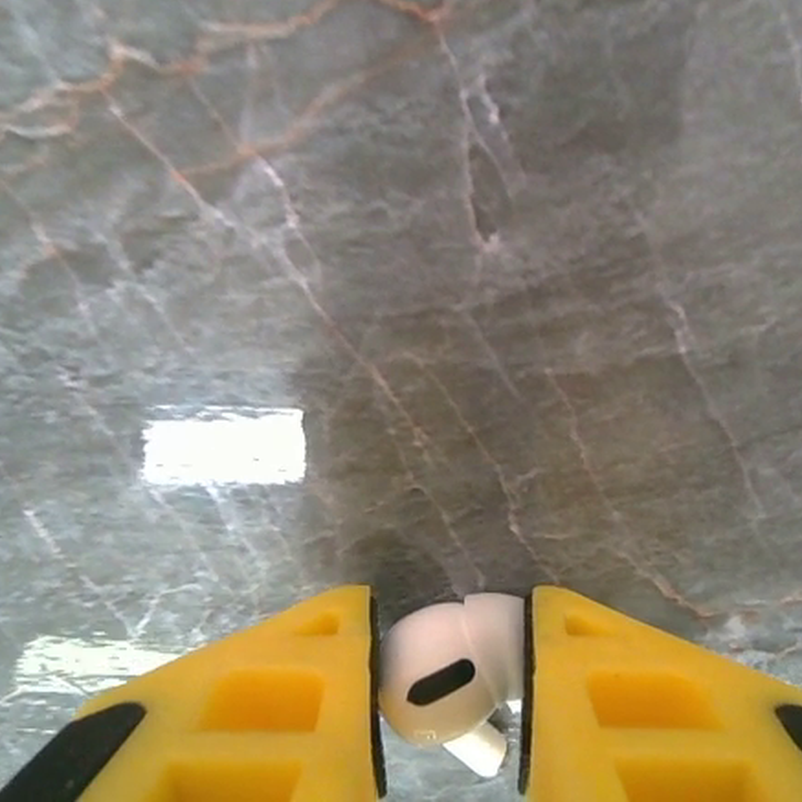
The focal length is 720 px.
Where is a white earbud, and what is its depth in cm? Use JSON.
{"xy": [452, 656], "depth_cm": 8.8}
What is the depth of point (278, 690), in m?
0.07
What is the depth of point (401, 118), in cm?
7.4
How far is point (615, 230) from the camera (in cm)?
7.6
